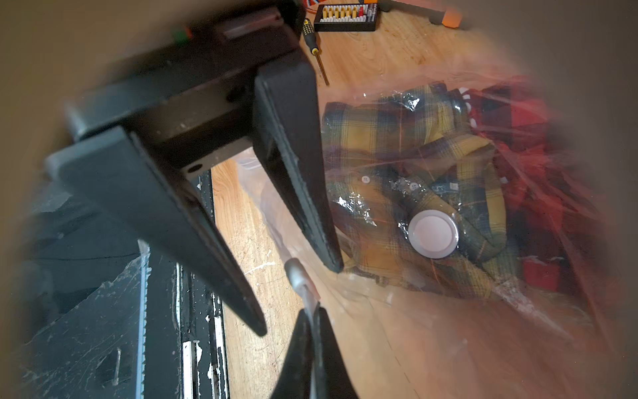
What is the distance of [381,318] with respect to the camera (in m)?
0.299

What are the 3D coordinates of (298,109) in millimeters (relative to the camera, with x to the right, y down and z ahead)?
(-5, -28, 77)

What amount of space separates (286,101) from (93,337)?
0.488 m

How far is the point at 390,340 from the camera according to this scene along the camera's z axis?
28.8 cm

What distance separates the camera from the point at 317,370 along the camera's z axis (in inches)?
2.62

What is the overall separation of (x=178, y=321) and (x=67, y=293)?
222 millimetres

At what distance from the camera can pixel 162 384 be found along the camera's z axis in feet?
1.006

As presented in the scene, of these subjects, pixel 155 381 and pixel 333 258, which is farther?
pixel 155 381

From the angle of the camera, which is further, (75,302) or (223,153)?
(75,302)

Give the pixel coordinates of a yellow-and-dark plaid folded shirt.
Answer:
(390, 138)

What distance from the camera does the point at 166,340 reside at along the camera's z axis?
0.329m

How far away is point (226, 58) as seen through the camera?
71 millimetres

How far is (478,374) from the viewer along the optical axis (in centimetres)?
26.3

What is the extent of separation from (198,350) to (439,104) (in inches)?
20.37

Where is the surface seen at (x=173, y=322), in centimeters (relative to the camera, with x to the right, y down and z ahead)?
(-21.0, 17.8, 33.7)

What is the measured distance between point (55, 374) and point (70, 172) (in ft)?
1.618

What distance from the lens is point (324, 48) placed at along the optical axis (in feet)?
1.719

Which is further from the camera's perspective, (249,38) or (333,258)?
(333,258)
